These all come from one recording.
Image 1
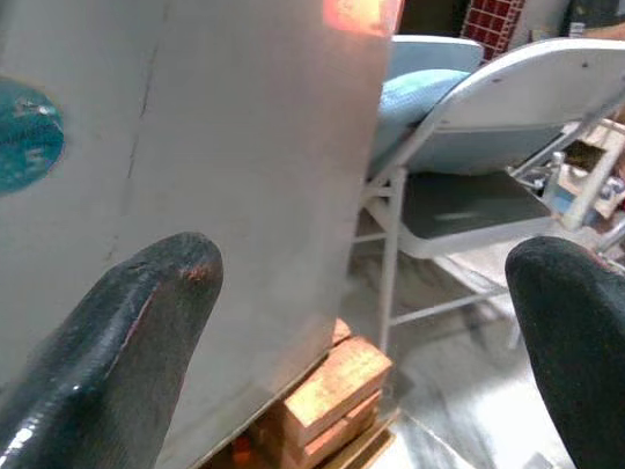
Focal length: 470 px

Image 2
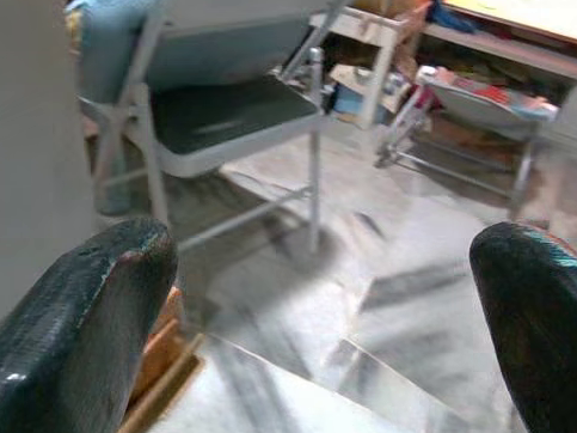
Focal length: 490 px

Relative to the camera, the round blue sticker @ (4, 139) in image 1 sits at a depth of 26.5 centimeters.
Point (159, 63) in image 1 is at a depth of 31.6 centimeters.
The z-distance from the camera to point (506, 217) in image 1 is 88.9 centimeters.
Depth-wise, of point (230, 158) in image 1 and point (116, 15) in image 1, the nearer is point (116, 15) in image 1.
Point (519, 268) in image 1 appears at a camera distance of 9.5 centimeters.
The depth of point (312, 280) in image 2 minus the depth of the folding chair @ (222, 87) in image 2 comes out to 17.3 centimeters.
